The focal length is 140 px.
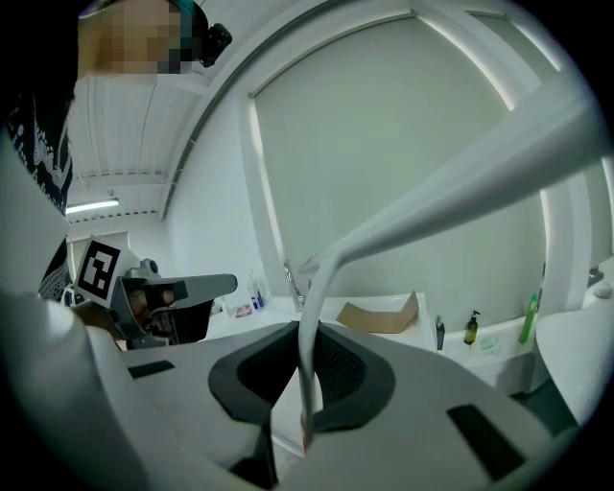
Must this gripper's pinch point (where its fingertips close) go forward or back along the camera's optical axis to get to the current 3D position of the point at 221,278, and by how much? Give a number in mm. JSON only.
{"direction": "forward", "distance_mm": 56}

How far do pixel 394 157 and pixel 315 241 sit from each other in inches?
24.44

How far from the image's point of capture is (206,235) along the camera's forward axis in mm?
1333

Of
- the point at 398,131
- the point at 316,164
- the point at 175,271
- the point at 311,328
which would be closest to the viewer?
the point at 311,328

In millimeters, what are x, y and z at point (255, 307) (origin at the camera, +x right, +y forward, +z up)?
(-305, 797, -363)

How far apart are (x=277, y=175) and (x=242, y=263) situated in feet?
2.27

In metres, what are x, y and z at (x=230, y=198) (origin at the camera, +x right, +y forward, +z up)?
(-0.580, 0.998, 0.363)

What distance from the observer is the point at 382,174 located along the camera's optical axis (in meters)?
0.61

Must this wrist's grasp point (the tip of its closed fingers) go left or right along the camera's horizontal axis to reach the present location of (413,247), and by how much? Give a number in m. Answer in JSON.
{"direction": "right", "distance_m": 0.500}

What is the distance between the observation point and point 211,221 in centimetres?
122.9

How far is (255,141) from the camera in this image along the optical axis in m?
1.00

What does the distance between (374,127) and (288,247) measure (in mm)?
892

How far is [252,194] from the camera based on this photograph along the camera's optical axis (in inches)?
35.82

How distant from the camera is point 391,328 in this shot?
368mm

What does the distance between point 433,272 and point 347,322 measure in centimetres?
47.5

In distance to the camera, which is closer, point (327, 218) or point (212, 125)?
point (327, 218)

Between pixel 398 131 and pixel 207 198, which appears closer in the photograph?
pixel 398 131

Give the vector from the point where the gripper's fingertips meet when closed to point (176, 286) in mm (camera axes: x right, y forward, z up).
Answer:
(-132, 13, 11)

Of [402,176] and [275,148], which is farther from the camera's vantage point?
[275,148]

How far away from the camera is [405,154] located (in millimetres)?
534

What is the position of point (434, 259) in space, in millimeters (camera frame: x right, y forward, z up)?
(581, 534, -59)

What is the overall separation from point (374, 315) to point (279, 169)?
3.390 ft

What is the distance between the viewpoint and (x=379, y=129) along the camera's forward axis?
57.0cm

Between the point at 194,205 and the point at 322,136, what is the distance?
1.68m

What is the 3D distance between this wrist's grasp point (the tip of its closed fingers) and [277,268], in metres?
0.89

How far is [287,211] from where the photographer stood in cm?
95.8

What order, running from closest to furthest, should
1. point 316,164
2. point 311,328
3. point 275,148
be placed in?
1. point 311,328
2. point 316,164
3. point 275,148
